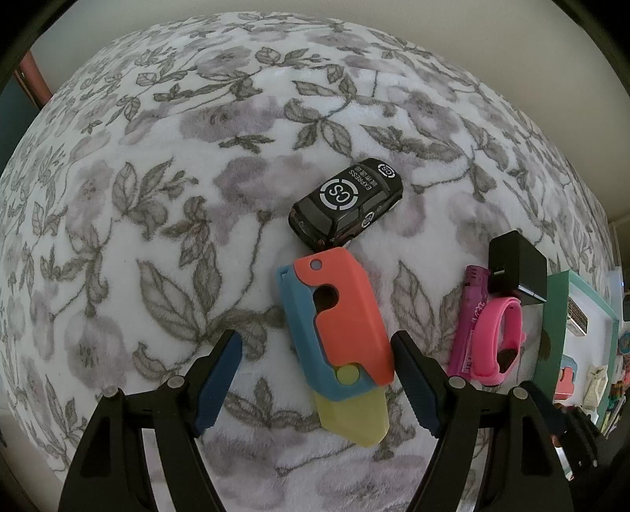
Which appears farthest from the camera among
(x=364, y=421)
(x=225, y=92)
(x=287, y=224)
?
(x=225, y=92)

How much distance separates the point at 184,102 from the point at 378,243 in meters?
0.20

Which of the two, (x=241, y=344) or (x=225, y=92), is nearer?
(x=241, y=344)

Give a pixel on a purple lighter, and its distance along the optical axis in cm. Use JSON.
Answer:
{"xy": [469, 315], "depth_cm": 12.5}

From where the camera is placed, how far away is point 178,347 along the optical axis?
113 millimetres

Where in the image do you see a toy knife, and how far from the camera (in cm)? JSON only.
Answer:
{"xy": [335, 335], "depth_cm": 10.4}

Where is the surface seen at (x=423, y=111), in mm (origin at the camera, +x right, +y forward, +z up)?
(97, 166, 142)

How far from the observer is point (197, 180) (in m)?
0.13

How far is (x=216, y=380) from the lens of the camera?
82 mm

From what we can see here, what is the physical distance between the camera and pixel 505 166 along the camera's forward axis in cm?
16.6

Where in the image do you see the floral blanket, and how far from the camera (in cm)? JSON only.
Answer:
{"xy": [158, 197], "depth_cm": 12.9}

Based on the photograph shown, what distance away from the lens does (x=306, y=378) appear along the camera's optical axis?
117 mm

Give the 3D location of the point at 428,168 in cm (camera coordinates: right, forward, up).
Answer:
(8.4, 15.2, 7.5)

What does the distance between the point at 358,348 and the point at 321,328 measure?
0.02 metres

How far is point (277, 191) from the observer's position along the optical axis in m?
0.14

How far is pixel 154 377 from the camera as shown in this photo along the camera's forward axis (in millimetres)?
107

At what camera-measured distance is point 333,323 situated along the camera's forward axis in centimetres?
10.5

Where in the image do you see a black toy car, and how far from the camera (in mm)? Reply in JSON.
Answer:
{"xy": [347, 205], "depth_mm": 110}

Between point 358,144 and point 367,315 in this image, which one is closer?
point 367,315

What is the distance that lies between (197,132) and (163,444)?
0.595 ft

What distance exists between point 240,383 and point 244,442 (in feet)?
0.12
